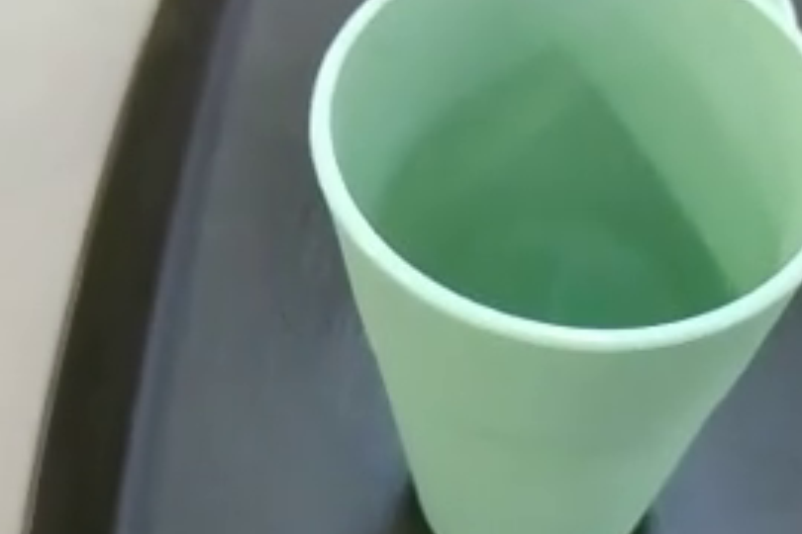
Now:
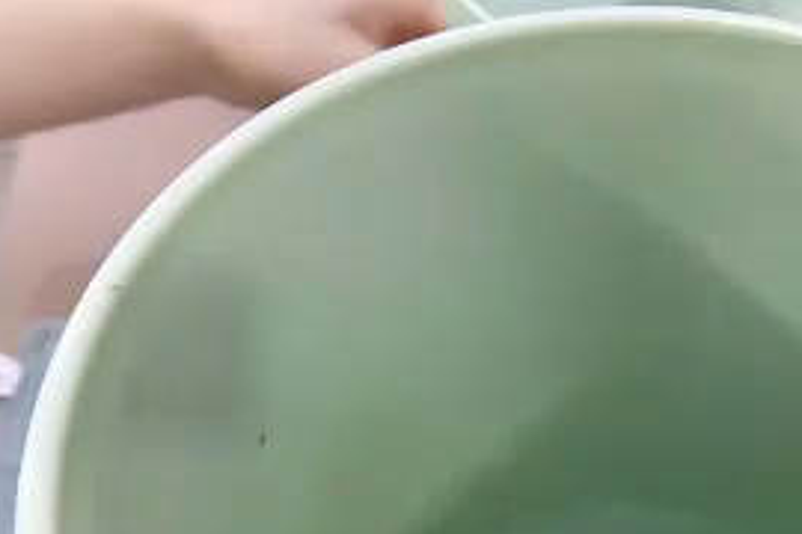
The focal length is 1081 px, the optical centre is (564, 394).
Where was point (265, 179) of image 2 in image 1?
moved
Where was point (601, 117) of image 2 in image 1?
moved
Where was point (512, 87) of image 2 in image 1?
moved
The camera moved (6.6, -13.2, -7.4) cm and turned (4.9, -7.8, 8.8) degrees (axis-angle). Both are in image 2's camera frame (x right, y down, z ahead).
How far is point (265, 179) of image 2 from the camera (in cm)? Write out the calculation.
Same point in image 1: it moved, so can't triangulate
Depth by eye ≈ 10.0 cm
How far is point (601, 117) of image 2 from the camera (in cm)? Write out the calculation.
Same point in image 1: it moved, so can't triangulate
Depth by eye ≈ 11.6 cm
